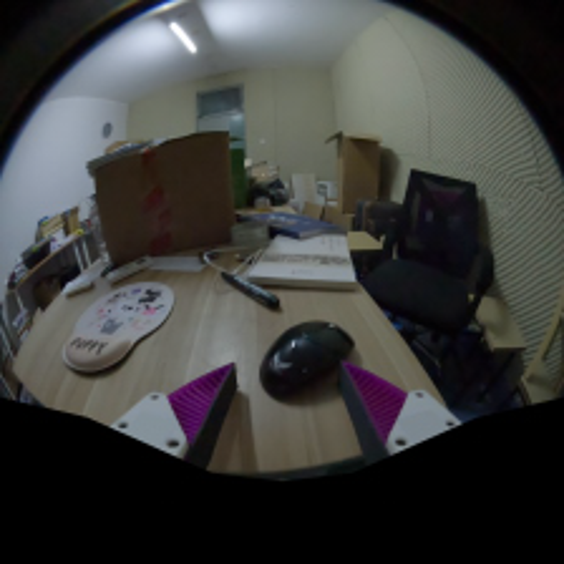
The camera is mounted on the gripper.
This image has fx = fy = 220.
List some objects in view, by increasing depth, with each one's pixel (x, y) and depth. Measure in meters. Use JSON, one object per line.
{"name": "black computer mouse", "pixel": [305, 353], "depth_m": 0.191}
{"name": "white mouse pad", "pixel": [109, 331], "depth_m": 0.262}
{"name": "black pen", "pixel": [260, 295], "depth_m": 0.322}
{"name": "white book", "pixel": [323, 260], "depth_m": 0.412}
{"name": "brown cardboard box", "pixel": [174, 195], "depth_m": 0.505}
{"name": "blue book", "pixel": [290, 225], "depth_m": 0.614}
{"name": "black office chair", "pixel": [436, 270], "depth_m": 0.980}
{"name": "brown cardboard box", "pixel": [358, 157], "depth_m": 1.783}
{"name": "brown cardboard box", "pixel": [331, 215], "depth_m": 2.415}
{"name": "brown cardboard box", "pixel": [310, 210], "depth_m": 2.896}

